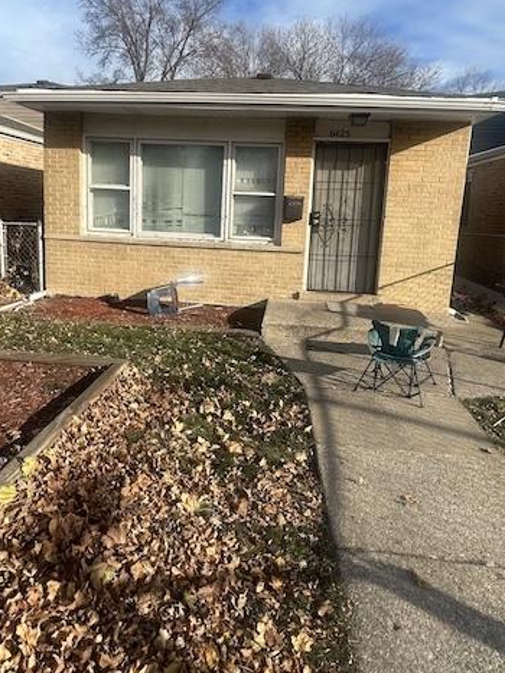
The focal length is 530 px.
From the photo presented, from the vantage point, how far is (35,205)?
12.6 m

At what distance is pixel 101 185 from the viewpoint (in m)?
8.48

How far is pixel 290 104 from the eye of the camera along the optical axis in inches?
283

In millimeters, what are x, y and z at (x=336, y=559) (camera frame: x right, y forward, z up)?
(441, 2965, -1169)

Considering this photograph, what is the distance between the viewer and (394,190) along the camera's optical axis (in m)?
7.95

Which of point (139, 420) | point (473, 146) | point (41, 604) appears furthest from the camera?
point (473, 146)

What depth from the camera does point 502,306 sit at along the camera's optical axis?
32.1ft

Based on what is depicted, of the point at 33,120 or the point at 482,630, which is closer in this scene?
the point at 482,630

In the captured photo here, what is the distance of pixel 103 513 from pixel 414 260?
650cm

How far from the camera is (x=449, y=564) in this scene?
299cm

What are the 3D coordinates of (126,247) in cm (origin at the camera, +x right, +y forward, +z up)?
(-210, 854, 151)

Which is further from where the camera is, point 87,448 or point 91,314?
point 91,314

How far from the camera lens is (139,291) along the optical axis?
8.69 m

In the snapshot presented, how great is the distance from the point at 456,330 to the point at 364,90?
3988mm

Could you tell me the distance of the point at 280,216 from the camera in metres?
8.17

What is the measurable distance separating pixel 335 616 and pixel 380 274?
20.9 ft

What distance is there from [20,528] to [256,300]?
6006 millimetres

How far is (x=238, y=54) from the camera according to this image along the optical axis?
31.9m

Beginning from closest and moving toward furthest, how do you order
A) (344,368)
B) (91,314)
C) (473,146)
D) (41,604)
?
(41,604) < (344,368) < (91,314) < (473,146)

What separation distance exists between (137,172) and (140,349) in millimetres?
3687

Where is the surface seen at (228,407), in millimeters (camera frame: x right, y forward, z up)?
(-218, 4732, -598)

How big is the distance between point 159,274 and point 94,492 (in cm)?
569

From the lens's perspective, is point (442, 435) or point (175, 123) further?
point (175, 123)
